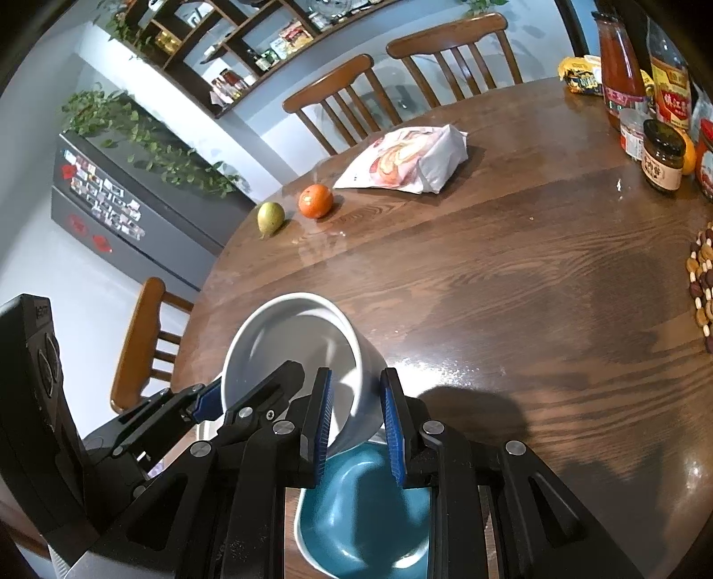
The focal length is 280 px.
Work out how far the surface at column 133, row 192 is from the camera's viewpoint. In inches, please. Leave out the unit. 34.5
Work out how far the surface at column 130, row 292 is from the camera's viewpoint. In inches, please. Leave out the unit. 57.4
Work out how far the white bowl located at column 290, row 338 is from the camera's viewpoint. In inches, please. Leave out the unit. 5.8
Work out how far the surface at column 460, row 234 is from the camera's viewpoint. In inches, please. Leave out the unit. 10.9
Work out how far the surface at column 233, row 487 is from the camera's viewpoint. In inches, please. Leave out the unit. 2.5
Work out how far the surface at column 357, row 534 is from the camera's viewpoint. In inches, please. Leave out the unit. 6.6
